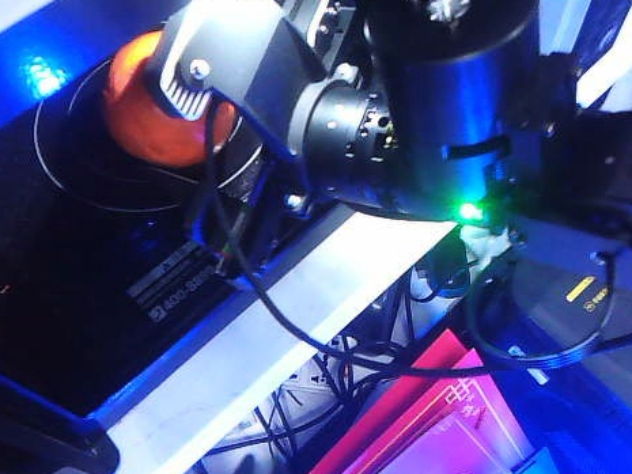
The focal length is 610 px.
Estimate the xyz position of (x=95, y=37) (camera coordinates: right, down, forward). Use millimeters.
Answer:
(-60, -55, 169)

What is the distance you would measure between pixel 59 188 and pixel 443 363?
36.0 cm

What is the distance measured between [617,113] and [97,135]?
0.307 m

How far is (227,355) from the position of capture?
37.5 cm

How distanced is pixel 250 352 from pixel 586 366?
375mm

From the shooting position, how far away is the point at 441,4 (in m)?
0.217

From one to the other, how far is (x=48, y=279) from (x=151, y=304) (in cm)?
6.3

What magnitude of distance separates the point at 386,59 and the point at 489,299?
0.535 meters

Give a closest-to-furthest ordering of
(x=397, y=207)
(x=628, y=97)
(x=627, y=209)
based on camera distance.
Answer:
(x=627, y=209)
(x=397, y=207)
(x=628, y=97)

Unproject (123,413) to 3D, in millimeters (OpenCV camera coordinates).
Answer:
(-107, 98, 346)

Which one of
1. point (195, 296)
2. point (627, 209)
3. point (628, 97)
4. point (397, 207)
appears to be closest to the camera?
point (627, 209)

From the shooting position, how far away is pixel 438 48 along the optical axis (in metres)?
0.204

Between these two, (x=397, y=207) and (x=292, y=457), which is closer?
(x=397, y=207)

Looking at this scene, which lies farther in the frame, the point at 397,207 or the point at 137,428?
the point at 137,428

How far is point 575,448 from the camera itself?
0.686 meters

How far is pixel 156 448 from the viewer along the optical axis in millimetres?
358

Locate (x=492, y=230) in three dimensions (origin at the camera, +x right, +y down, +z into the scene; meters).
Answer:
(0.076, -0.003, 0.265)

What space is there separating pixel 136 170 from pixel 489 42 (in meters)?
0.253

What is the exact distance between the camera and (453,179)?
240mm

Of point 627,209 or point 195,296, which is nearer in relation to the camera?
point 627,209

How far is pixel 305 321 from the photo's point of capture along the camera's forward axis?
15.33 inches

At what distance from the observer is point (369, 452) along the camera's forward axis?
0.549m

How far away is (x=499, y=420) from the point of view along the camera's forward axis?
0.625 meters
